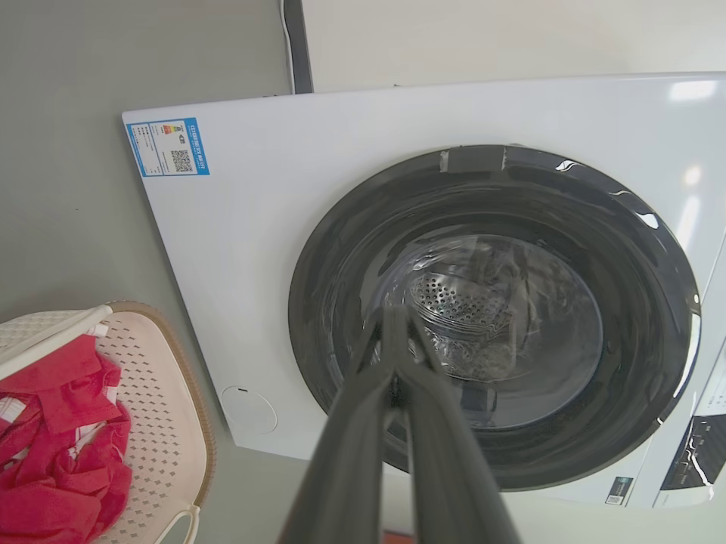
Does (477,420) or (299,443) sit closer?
(477,420)

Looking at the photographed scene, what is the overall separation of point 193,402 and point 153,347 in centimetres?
8.9

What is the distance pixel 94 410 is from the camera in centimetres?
43.7

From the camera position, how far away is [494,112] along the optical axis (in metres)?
0.368

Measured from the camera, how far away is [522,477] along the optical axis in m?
0.472

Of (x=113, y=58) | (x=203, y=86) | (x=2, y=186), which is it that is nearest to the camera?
(x=2, y=186)

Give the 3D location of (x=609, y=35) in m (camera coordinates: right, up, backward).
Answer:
(0.456, 0.442, -0.641)

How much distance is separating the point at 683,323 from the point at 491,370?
23.3 centimetres

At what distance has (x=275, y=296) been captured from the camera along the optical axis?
0.534m

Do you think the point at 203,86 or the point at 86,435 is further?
the point at 203,86

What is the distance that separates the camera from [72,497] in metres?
0.383

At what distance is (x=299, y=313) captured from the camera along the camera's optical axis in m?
0.501

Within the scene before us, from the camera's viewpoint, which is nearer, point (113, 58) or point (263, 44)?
point (113, 58)

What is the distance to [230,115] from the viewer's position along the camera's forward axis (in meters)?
0.449

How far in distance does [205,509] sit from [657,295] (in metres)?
0.792

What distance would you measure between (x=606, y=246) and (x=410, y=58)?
0.604 metres

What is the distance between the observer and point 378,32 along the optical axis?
2.518 ft

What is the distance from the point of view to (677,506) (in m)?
0.505

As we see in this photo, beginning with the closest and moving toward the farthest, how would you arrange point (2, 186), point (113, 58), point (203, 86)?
point (2, 186) < point (113, 58) < point (203, 86)

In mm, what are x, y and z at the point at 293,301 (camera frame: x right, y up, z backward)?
(-91, -39, -496)

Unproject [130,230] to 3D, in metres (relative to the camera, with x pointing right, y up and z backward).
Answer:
(-0.315, 0.056, -0.528)

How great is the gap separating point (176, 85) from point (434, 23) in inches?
19.36

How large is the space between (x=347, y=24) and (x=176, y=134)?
499mm
